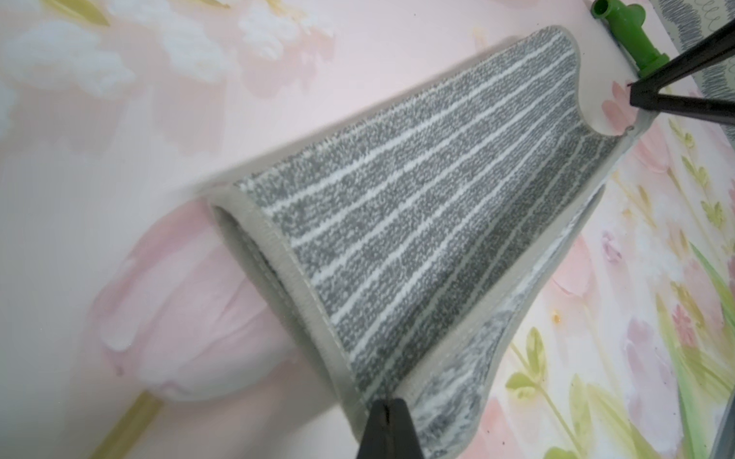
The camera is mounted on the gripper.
Measured in 3D, the distance from the surface at 642,304 to the surface at 255,158 is 0.269 m.
Relative to the camera, the surface at 255,158 sits at a depth of 0.139 m.
The distance between the lens and the surface at 208,165 is 0.131 m.
Along the optical axis, the surface at 642,304 lies beyond the surface at 118,74 by 0.092 m.
A straight line from the surface at 118,74 to the surface at 101,4 would be 0.029 m long.
In camera coordinates, the surface at 101,4 has a depth of 0.134 m.
The surface at 596,14 sits 0.332 m from the camera.
The surface at 596,14 lies at a distance from the surface at 208,165 of about 0.412 m.
